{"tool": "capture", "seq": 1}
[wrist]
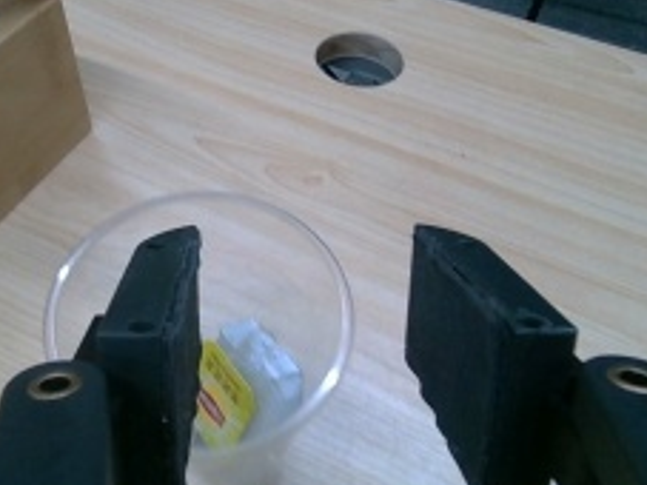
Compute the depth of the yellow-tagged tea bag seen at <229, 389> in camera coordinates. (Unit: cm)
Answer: 18.4 cm
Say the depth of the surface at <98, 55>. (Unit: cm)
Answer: 33.2 cm
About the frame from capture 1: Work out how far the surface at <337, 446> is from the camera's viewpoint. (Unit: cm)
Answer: 22.1 cm
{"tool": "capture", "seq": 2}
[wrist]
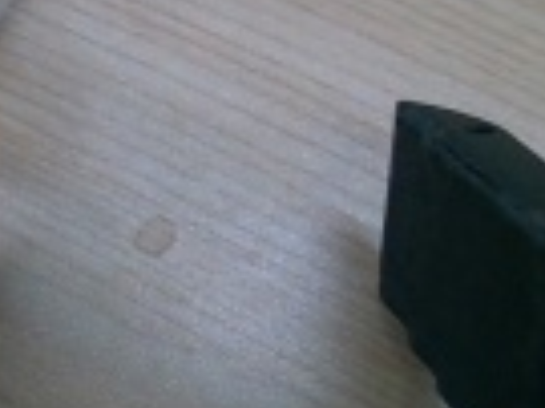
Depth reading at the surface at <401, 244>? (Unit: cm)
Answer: 9.8 cm
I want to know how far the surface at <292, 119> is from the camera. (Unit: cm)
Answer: 12.3 cm
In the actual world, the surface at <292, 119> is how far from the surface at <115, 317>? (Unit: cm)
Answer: 3.7 cm
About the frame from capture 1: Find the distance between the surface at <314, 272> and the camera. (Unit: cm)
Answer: 16.0 cm
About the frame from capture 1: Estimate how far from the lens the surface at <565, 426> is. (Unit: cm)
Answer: 7.4 cm
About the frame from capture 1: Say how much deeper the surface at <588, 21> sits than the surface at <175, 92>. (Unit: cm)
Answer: 129.4 cm
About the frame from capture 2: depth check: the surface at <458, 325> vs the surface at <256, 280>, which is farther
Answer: the surface at <256, 280>
